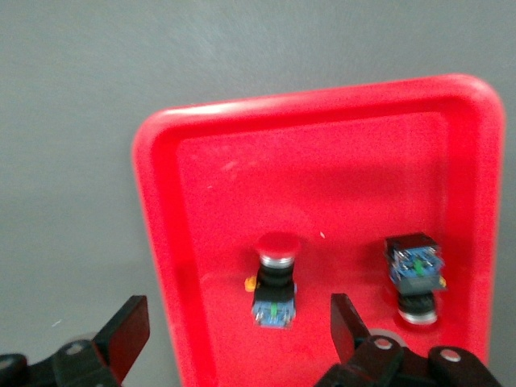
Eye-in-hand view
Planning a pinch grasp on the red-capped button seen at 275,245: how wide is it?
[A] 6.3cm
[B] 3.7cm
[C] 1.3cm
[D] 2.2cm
[B]
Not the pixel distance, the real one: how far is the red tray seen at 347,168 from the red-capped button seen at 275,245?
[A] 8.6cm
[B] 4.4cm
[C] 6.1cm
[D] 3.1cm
[A]
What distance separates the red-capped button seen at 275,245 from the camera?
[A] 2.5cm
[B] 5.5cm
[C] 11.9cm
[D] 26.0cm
[D]
